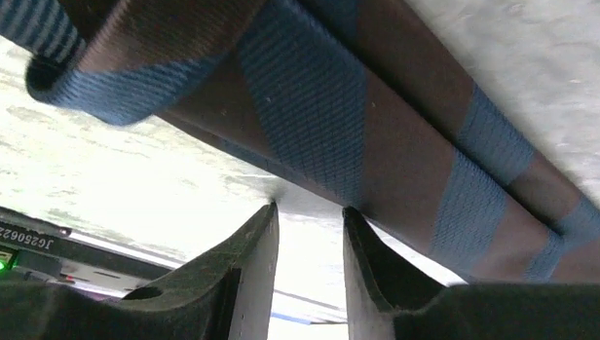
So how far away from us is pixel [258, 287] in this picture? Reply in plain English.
Seen from the camera, pixel [258, 287] lies at a depth of 4.4 in.
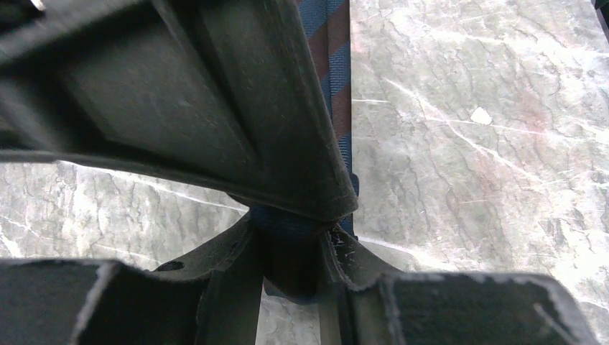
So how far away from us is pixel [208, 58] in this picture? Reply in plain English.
Seen from the camera, pixel [208, 58] lies at a depth of 2.7 in.
